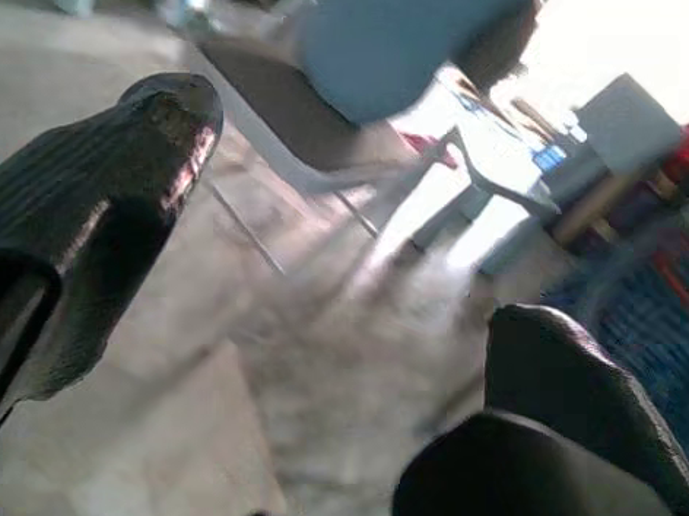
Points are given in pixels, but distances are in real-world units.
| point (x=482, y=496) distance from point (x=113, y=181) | 52 mm |
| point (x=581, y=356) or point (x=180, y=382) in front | point (x=581, y=356) |
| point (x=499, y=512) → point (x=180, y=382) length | 990 mm |
